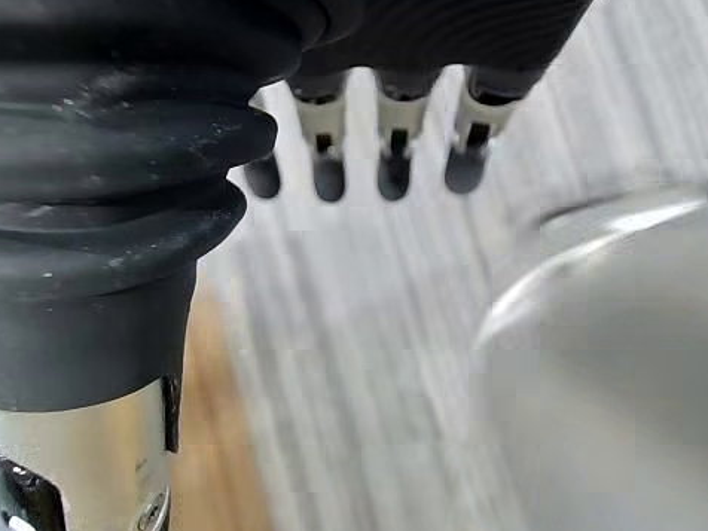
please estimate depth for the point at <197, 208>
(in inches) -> ~2.5 in.
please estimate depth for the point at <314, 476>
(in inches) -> ~27.6 in.
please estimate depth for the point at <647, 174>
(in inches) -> ~21.0 in.
